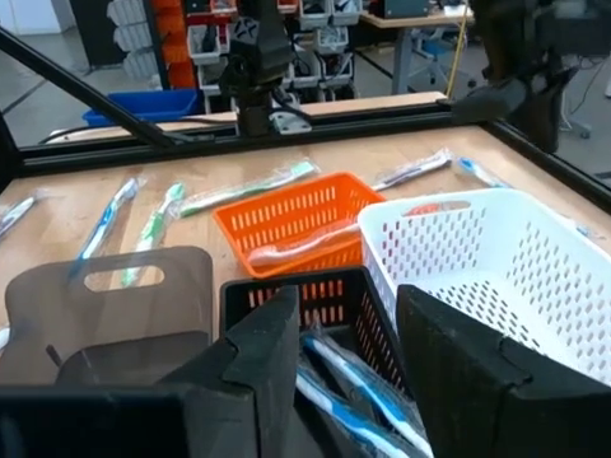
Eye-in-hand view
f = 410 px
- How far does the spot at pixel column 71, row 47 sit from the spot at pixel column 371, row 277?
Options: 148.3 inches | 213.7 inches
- 213.7 inches
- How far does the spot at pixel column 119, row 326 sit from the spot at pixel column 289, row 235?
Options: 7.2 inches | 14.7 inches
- 7.2 inches
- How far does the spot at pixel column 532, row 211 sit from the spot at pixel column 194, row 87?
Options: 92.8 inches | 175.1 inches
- 92.8 inches
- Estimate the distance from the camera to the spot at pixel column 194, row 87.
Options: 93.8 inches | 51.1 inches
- 93.8 inches
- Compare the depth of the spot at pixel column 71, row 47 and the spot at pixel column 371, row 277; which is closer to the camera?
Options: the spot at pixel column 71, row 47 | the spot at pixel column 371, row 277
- the spot at pixel column 371, row 277
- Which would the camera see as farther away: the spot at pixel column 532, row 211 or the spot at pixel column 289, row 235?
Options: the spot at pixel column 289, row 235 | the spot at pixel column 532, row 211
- the spot at pixel column 289, row 235
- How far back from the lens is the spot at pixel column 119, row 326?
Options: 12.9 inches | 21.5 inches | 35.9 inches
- 12.9 inches
